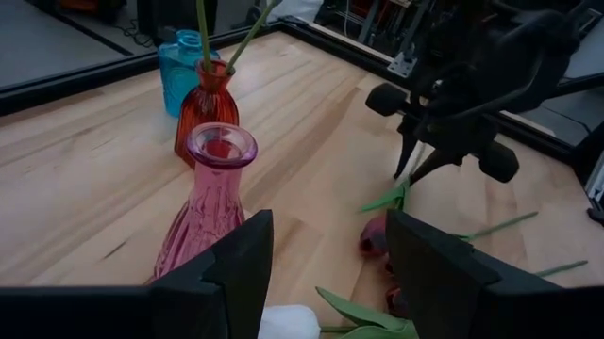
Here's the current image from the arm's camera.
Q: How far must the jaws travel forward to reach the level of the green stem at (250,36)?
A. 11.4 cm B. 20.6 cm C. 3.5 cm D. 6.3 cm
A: B
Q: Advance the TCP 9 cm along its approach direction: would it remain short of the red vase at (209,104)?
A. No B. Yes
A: B
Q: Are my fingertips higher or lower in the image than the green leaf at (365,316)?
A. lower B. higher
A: B
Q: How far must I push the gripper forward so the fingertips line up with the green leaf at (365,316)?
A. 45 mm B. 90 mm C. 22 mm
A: B
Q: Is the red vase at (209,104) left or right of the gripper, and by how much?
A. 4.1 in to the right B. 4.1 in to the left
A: B
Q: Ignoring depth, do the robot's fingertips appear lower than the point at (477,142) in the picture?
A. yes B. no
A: A
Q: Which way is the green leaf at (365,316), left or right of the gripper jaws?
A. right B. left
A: A
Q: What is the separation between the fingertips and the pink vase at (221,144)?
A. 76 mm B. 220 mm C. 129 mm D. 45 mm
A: A
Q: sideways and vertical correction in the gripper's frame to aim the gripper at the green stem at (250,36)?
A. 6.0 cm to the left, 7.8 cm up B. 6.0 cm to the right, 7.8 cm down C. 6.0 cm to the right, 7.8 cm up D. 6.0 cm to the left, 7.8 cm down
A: A
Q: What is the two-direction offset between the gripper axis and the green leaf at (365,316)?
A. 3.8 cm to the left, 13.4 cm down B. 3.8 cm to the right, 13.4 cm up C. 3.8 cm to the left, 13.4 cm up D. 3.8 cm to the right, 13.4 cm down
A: D
